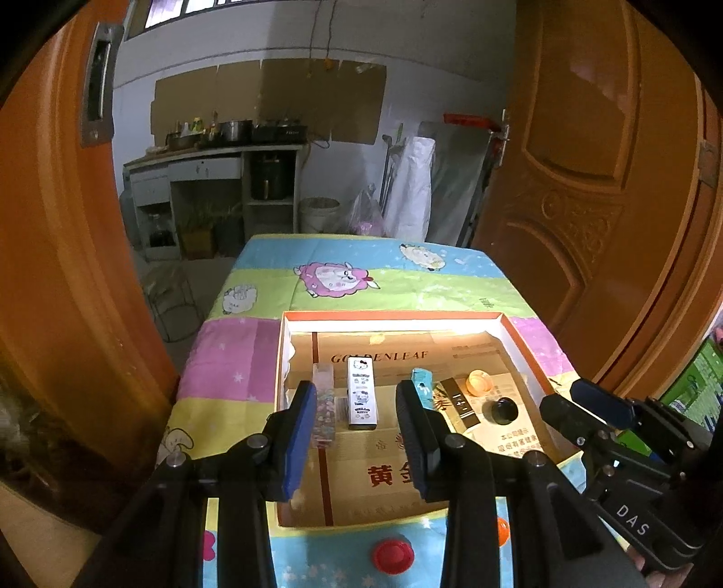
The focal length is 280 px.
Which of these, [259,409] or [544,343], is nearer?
[259,409]

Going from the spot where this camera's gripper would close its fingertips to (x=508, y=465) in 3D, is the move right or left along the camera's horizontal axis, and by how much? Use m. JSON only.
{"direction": "right", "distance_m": 0.046}

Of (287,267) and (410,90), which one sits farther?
(410,90)

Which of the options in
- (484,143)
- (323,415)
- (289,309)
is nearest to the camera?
(323,415)

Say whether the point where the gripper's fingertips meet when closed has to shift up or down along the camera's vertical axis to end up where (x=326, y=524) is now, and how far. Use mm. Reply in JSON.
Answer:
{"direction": "down", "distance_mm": 127}

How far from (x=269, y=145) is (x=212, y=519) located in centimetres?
160.6

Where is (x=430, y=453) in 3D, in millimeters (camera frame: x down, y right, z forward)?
(41, 21, 73)

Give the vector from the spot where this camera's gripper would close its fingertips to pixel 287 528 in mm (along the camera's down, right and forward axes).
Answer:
(106, -47, 9)

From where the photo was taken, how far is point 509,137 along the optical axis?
790mm

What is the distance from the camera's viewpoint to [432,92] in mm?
1533

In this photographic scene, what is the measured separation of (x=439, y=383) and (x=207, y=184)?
73.08 inches

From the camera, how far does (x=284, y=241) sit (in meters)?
0.533

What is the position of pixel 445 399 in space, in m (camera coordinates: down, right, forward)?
(0.087, 0.091, 0.269)

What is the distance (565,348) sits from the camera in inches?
23.75

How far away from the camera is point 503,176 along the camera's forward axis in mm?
881

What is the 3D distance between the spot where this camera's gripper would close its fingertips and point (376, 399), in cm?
14.2

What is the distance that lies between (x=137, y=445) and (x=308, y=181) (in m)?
2.040

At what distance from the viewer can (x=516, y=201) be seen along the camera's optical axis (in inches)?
32.15

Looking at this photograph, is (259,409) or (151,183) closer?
(259,409)

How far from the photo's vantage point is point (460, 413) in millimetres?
241

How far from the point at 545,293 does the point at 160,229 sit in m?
2.220

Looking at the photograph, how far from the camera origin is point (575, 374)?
325mm

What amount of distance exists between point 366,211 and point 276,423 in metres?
1.353

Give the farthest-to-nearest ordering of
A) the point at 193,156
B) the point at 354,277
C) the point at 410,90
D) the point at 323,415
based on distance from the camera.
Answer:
1. the point at 410,90
2. the point at 193,156
3. the point at 354,277
4. the point at 323,415

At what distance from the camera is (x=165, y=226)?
1533 mm

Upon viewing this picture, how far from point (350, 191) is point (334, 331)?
6.250 ft

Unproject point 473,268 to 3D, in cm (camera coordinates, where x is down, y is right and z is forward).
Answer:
(-9.9, 24.2, 54.1)
